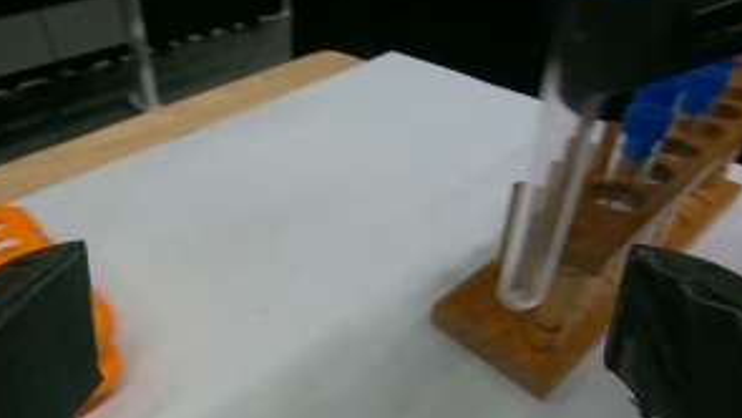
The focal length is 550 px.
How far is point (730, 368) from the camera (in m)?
0.066
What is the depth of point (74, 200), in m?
0.386
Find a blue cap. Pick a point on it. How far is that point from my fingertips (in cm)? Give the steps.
Where the fingertips would meet: at (345, 281), depth ~ 11.4 cm
Blue cap: at (650, 117), depth ~ 21.1 cm
Forward = object depth - fingertip depth = 21.1 - 11.4 = 9.7 cm
Right of the fingertips ~ 12.7 cm
Down from the fingertips ~ -5.7 cm
Distance = sqrt(forward**2 + right**2 + down**2) = sqrt(9.7**2 + 12.7**2 + (-5.7)**2) = 17.0 cm
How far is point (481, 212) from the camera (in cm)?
36.9
